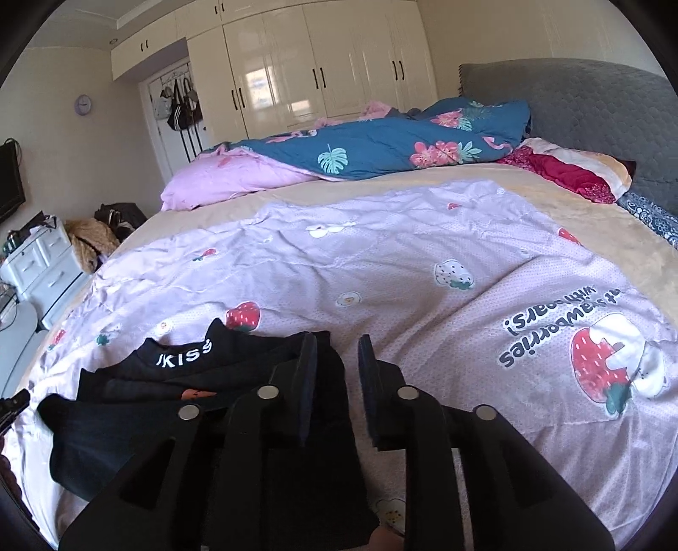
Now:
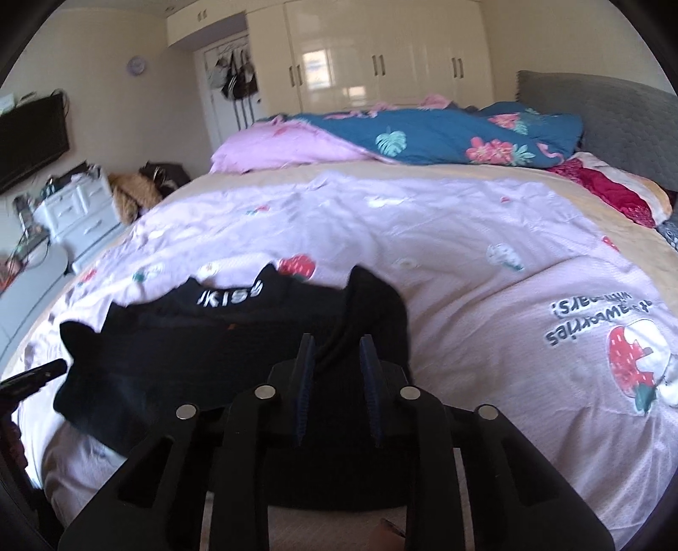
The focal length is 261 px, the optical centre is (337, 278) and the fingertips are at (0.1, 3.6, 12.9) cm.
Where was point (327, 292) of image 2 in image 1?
[272, 343]
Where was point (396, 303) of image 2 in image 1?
[334, 356]
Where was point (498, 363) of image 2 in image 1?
[448, 396]
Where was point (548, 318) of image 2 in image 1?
[503, 337]
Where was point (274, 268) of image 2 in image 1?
[222, 321]
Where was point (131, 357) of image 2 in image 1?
[108, 427]
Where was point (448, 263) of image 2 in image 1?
[392, 292]
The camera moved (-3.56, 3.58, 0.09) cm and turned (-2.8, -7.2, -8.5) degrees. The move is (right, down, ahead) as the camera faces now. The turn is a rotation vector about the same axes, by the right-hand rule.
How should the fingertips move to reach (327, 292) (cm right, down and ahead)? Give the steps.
In image 1: (272, 343)
Lens distortion: too large to triangulate
Estimated depth ≈ 29.5 cm
Right of the camera = (x − centre x) × depth ÷ focal length = (327 − 337) × 29.5 ÷ 261 = -1.1 cm
Down from the camera = (y − centre y) × depth ÷ focal length = (292 − 278) × 29.5 ÷ 261 = 1.6 cm
Offset = (right, down, depth) − fingertips = (-1.1, 1.6, 29.5) − (0.1, 3.6, 12.9) = (-1.2, -2.0, 16.6) cm
Between the fingers? no
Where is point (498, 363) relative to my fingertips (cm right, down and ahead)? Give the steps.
In image 1: (448, 396)
Lens distortion: too large to triangulate
Estimated depth ≈ 19.3 cm
Right of the camera ≈ 14.5 cm
Down from the camera ≈ 7.7 cm
Offset = (right, down, depth) − fingertips = (14.5, 7.7, 19.3) − (0.1, 3.6, 12.9) = (14.4, 4.1, 6.4) cm
Between the fingers? no
